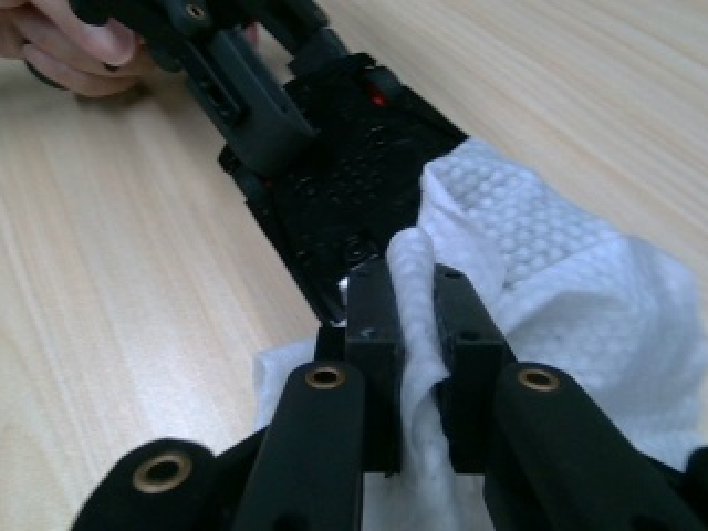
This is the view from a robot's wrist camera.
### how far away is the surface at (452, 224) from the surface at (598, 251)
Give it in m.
0.036 m

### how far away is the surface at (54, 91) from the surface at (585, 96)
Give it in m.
0.258 m

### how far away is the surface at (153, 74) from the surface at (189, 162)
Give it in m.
0.075 m

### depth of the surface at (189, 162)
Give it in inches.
8.2 in

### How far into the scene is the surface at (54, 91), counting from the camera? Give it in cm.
24.8 cm

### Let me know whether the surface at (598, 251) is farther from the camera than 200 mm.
no

